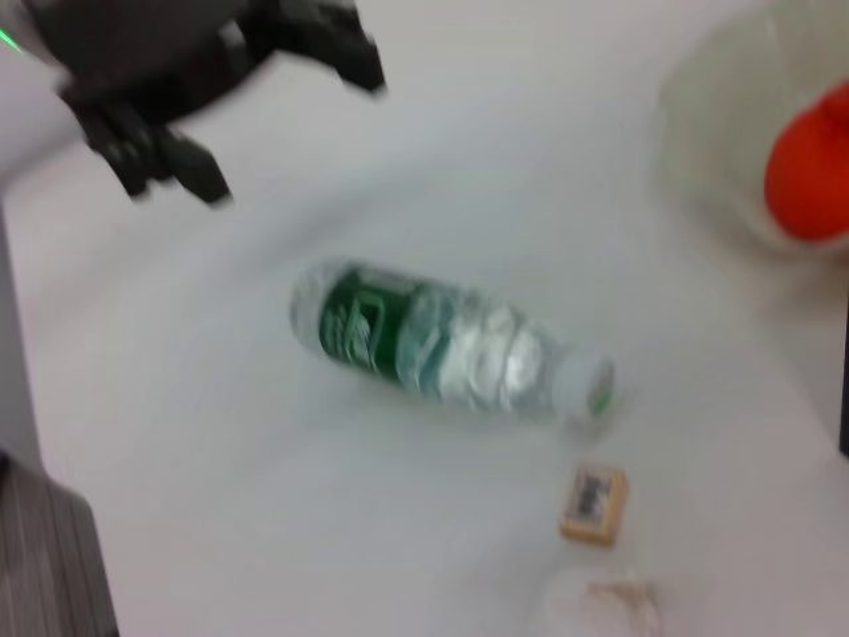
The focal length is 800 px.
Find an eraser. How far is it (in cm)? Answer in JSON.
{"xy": [592, 506], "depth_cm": 34.6}
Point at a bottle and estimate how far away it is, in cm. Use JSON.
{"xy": [438, 344], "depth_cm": 38.4}
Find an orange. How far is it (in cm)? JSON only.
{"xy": [809, 159], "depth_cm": 38.0}
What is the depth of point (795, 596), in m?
0.308
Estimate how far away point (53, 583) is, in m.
1.521
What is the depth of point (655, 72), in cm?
55.7
